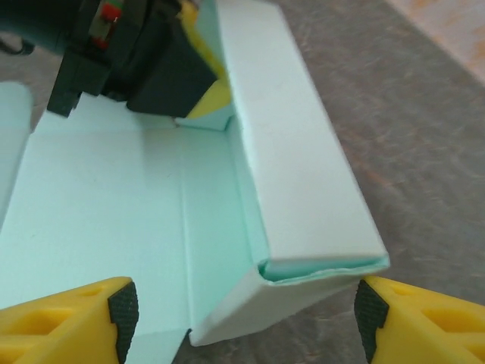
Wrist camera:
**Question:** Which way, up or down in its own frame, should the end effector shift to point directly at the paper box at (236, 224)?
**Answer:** down

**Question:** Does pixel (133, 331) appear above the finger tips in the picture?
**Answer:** no

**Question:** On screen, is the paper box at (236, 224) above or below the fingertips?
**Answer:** above

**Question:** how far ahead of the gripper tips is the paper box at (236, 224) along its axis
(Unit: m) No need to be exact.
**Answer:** 0.10m

